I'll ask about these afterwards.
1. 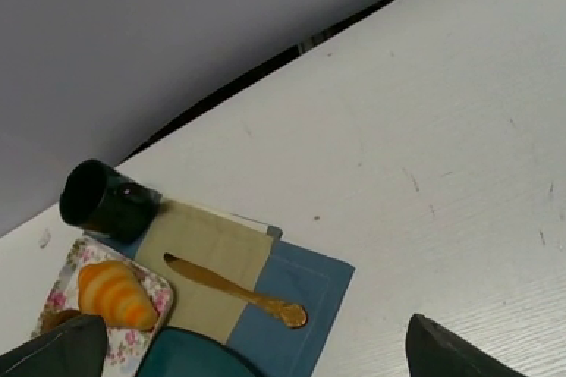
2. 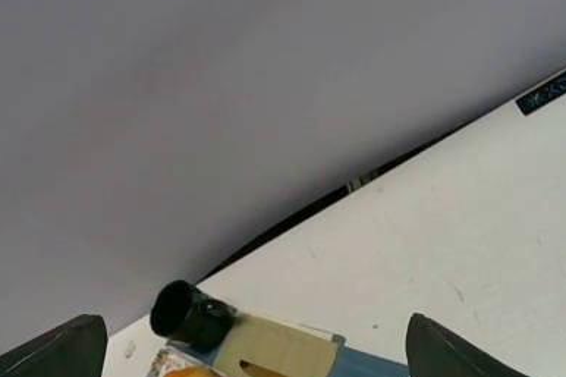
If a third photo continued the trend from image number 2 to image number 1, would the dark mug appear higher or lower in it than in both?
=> higher
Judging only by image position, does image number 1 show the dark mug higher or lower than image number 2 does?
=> higher
